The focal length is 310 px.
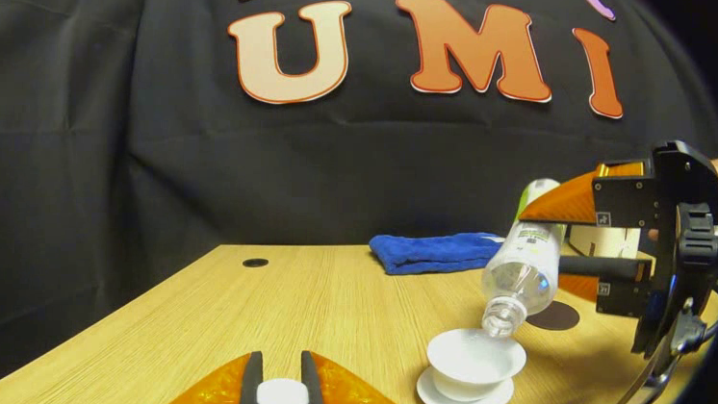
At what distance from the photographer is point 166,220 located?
2.228 ft

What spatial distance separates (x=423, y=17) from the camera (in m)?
0.59

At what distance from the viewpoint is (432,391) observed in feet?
0.69

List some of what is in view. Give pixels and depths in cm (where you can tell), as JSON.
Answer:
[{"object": "dark round coaster", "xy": [553, 315]}, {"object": "bottle", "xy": [519, 276]}, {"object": "folded blue cloth", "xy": [435, 251], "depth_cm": 57.7}, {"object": "wooden table", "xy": [238, 326], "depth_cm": 33.2}, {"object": "open white teacup", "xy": [474, 357], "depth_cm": 21.8}]

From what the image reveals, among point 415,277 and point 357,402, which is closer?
point 357,402

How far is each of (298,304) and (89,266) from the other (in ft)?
1.57

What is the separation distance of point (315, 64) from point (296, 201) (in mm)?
363

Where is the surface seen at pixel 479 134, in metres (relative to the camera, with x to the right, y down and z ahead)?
(0.278, -0.172, 0.642)

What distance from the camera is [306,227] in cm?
68.8

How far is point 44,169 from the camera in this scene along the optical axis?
349mm

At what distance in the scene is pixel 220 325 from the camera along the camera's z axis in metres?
0.33

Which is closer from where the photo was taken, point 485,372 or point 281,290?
point 485,372

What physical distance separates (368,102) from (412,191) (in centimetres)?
23.6

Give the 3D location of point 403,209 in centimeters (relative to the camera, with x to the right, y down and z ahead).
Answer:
(10.0, 1.7, 67.9)

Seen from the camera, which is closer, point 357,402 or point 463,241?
point 357,402

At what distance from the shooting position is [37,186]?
0.33 meters

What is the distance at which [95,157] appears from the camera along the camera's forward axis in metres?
0.49

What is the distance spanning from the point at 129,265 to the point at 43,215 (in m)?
0.30
